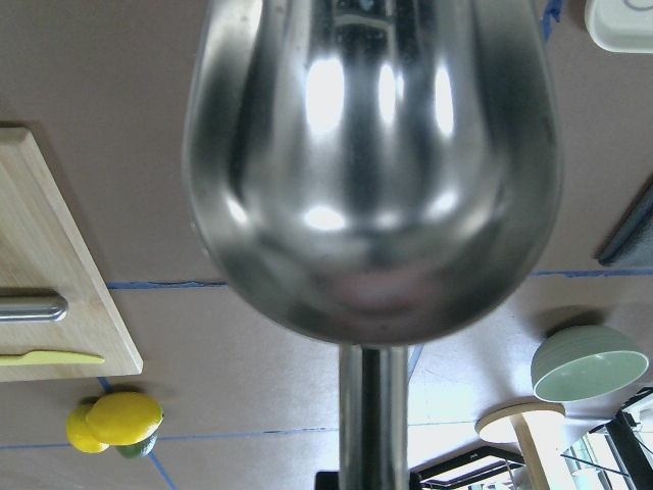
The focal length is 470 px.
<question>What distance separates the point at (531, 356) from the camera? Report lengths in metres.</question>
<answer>0.637</answer>
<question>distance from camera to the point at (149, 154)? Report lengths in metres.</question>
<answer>0.343</answer>
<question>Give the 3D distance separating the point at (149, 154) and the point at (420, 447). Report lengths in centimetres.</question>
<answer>76.4</answer>
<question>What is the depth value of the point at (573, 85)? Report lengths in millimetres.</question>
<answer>329</answer>
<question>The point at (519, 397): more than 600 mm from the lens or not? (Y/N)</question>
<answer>Y</answer>
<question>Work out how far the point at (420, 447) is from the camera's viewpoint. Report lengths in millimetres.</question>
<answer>883</answer>
